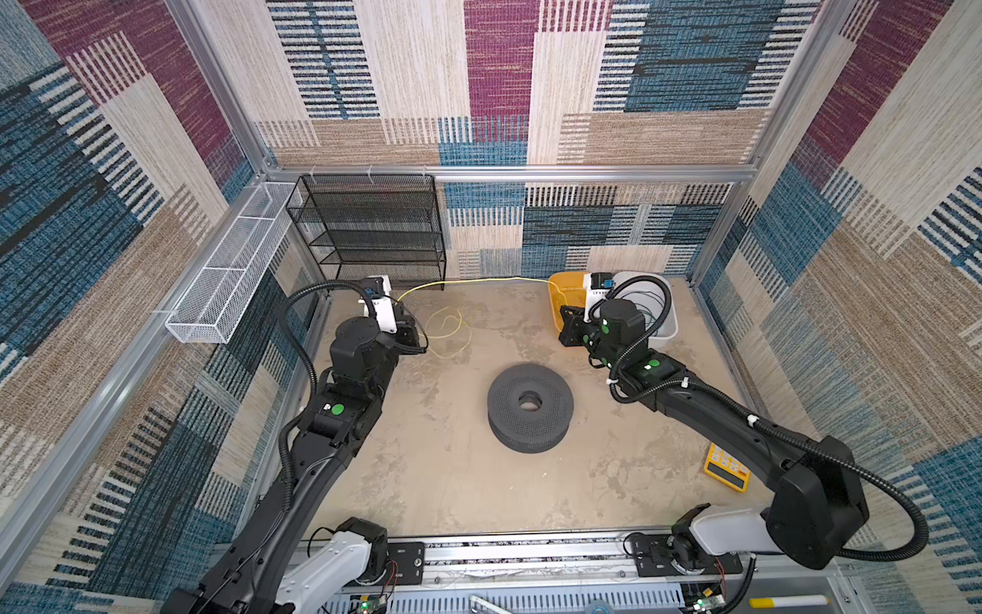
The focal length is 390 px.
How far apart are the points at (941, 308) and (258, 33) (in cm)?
125.7
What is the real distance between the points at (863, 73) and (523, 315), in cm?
85.4
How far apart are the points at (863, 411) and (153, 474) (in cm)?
123.9
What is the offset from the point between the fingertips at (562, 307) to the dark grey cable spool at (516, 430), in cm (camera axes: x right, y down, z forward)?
-9.4, 26.8, 3.2
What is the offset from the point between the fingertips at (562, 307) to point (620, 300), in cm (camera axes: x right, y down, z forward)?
6.3, -0.6, -18.3
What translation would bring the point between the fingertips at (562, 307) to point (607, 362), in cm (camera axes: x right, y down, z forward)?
4.9, 9.7, -16.2
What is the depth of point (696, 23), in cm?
75.6
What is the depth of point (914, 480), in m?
0.625
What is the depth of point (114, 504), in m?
0.569
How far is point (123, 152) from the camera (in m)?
0.598
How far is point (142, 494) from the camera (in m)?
0.615
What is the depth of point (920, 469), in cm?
61.3
